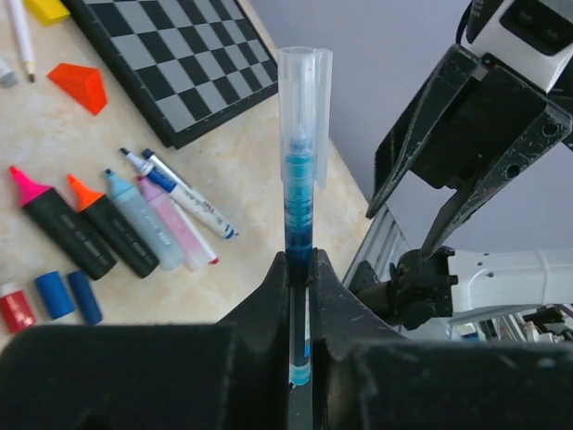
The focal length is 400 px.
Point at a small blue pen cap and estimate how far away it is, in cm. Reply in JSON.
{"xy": [49, 284], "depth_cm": 26.7}
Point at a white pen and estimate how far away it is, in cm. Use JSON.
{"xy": [17, 29], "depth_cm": 32.7}
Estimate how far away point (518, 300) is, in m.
0.471
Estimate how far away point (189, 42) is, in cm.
48.1
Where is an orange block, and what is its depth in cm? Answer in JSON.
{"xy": [79, 80], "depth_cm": 34.2}
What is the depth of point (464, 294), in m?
0.481
